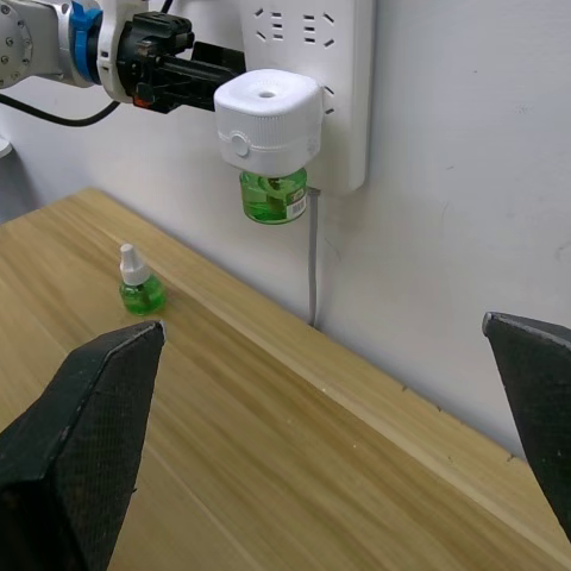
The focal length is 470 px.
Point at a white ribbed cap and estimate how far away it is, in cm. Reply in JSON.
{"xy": [269, 110], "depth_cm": 25.3}
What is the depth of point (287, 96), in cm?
26.3
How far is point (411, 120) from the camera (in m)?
0.312
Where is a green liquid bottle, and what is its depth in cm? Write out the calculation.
Location: (275, 201)
Endpoints: (243, 199), (306, 196)
Apparent size = √((306 − 243)² + (199 − 196)²) = 63 px
Physical size ≈ 4.2 cm
Distance = focal length × physical size ÷ apparent size = 470 × 4.2 ÷ 63 = 31.3 cm
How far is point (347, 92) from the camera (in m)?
0.301
